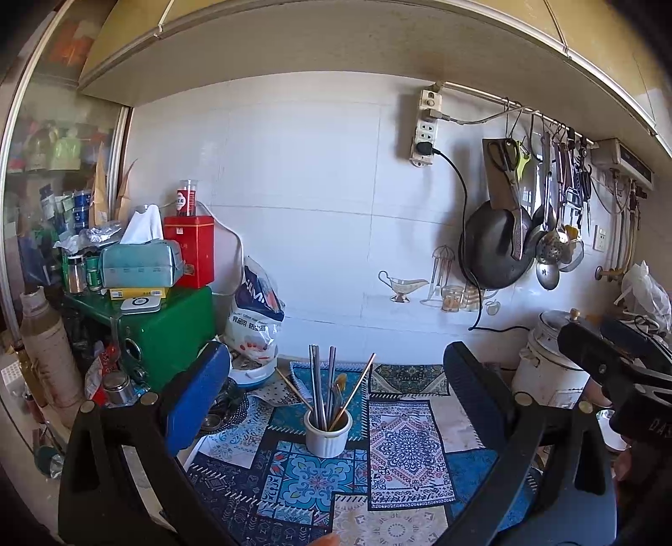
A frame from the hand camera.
> Need depth of the green box at <168, 332> from the camera. (in inches) Return JSON.
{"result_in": 18.5}
> Which one is more in the foreground, the white ribbed cup at <328, 437> or the spot at pixel <451, 240>? Return JSON.
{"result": "white ribbed cup at <328, 437>"}
> Order the spot at pixel <354, 337> and the spot at pixel <244, 410> by distance to the camera: which is closest? Return JSON.
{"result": "spot at pixel <244, 410>"}
> How far away from the viewer does the spot at pixel <261, 146> sit, in inches? Return JSON.
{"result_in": 23.8}
> How far away does the spot at pixel <208, 245> sit from the point where this was shot, in inches? Return JSON.
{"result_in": 25.3}
